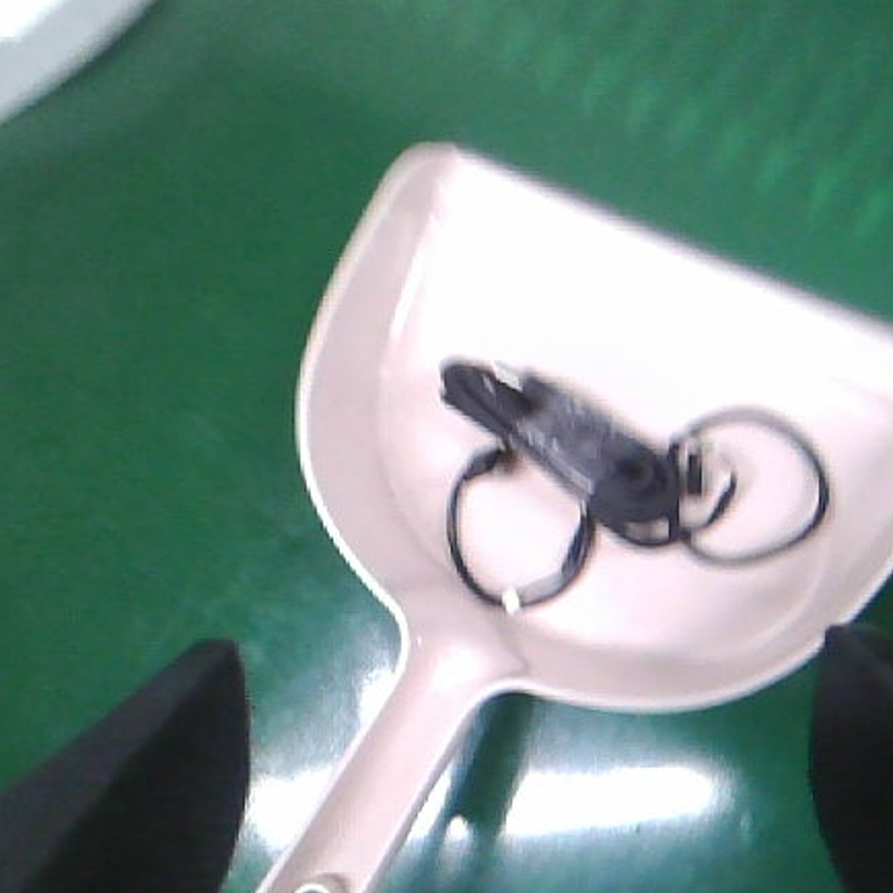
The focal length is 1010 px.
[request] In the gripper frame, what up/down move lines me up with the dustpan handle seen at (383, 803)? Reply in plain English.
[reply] For the arm to point straight at the dustpan handle seen at (383, 803), its up/down shift in the gripper's frame is 0.143 m down.
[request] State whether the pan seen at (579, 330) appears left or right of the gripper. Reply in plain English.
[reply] Right!
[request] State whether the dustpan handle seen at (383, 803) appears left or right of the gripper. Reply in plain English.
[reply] Left!
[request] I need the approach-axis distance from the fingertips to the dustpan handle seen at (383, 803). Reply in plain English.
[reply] The dustpan handle seen at (383, 803) is 0.148 m ahead.
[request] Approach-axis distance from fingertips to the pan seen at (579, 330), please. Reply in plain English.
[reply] About 0.288 m.
